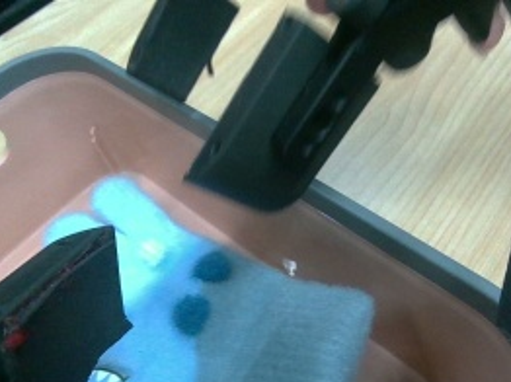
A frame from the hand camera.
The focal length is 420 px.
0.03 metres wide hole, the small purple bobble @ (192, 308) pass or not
yes
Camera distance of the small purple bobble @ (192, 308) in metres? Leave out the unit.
0.144
